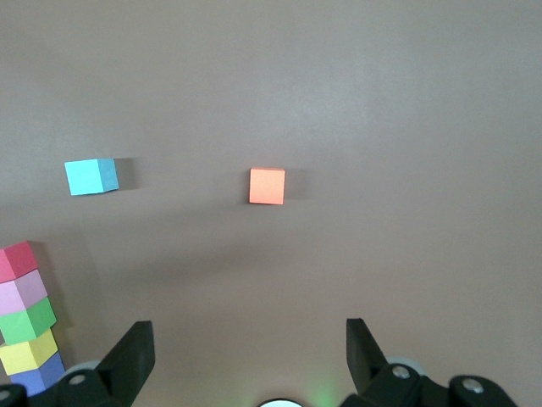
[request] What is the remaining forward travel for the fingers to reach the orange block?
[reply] 412mm
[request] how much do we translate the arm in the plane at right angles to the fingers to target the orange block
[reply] right by 3mm, up by 55mm
